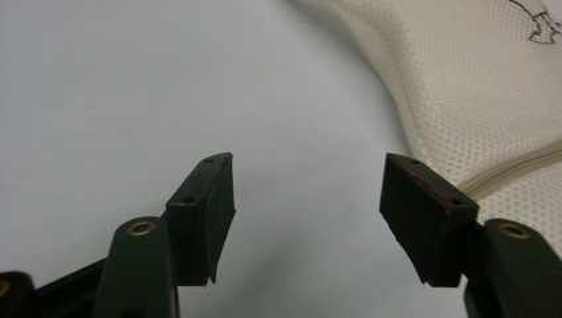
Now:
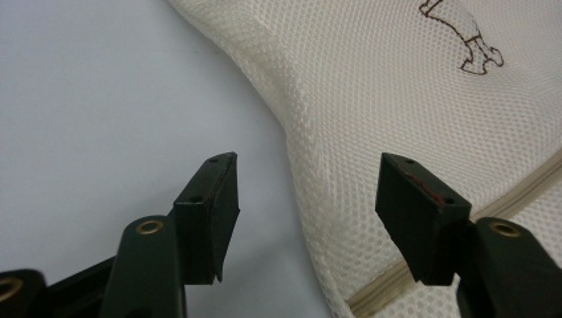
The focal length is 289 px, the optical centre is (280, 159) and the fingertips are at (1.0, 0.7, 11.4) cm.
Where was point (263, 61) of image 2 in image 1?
[371, 16]
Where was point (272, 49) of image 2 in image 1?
[381, 4]
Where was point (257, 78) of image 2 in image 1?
[365, 33]
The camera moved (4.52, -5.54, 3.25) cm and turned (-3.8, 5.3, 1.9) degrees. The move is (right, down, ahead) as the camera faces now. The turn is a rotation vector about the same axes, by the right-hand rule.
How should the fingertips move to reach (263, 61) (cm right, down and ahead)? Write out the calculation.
Match in image 1: (371, 16)
Lens distortion: small
With the camera's turn undone = (371, 16) rotated by (3.8, -5.3, -1.9) degrees = (340, -7)
Disparity in x = 340 - 263 = 77 px
Pixels from centre = 340 - 280 = 60 px
Depth = (focal length * move right - pixels from centre * move ahead) / disparity = (289 * 4.52 - 60 * 3.25) / 77 = (1306.28 - 195) / 77 = 1111.28 / 77 = 14.4 cm
Right of the camera = (x - centre x) * depth / focal length = (263 - 280) * 14.4 / 289 = -0.8 cm
Down from the camera = (y - centre y) * depth / focal length = (61 - 159) * 14.4 / 289 = -4.9 cm
Offset = (right, down, depth) - fingertips = (-0.8, -4.9, 14.4) - (1.0, 0.7, 11.4) = (-1.8, -5.6, 3.0) cm
Between the fingers? no
